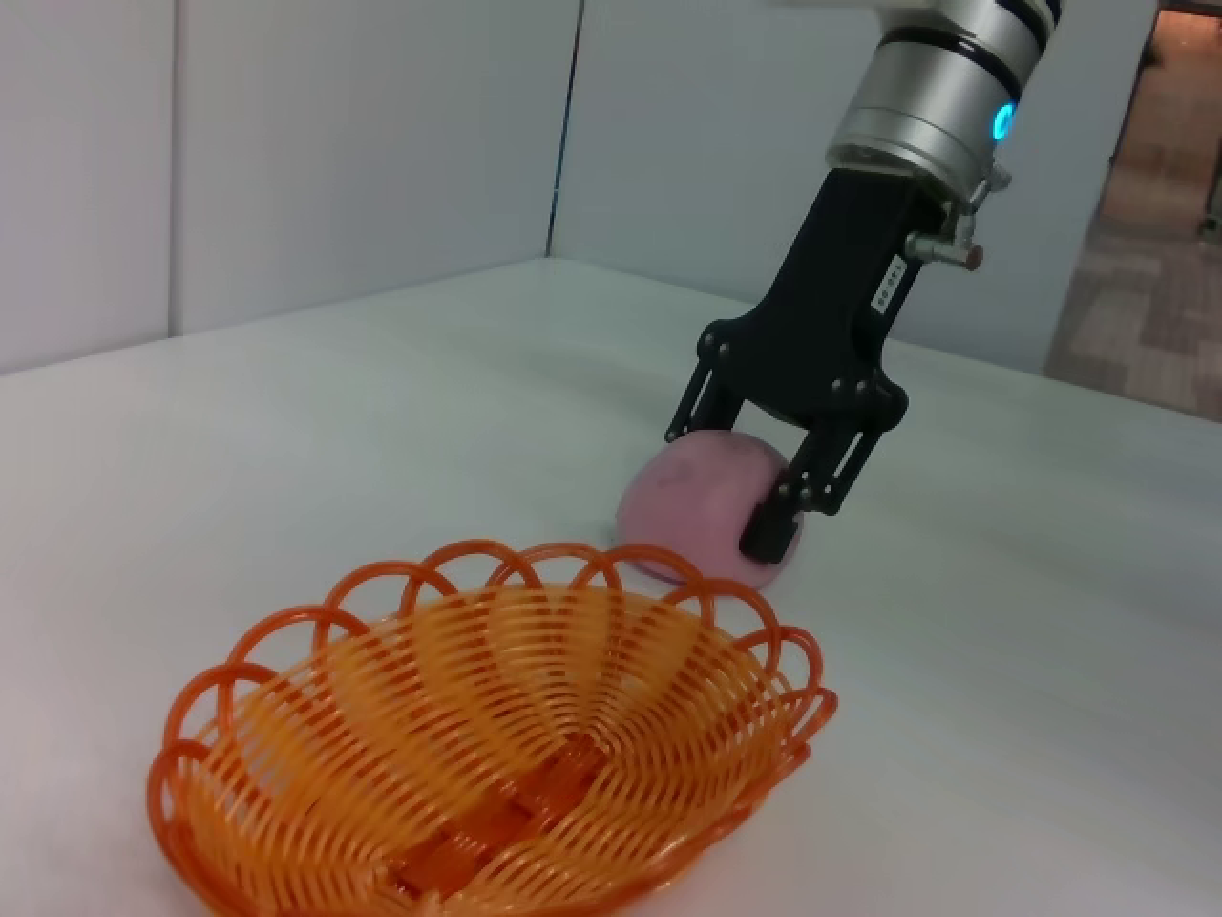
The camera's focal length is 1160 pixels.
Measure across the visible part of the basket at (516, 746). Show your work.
True size ≈ 13.8 cm
Opposite edges: (167, 729), (820, 729)
Apparent size = 820 - 167 = 653 px
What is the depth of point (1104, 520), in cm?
54.5
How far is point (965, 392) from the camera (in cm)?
72.0
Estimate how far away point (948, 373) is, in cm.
75.4
